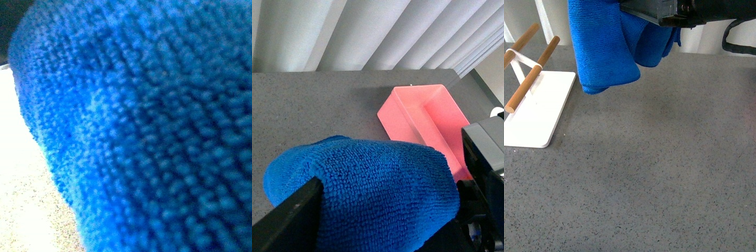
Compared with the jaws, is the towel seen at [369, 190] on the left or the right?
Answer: Left, no doubt.
